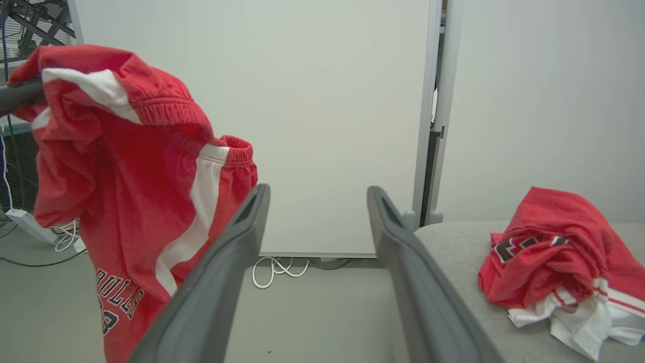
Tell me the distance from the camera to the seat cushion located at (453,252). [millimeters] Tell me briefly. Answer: Somewhere near 406mm.
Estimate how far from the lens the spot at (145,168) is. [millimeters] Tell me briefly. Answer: Estimated at 189mm.
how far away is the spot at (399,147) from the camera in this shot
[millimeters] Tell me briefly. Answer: Somewhere near 714mm.
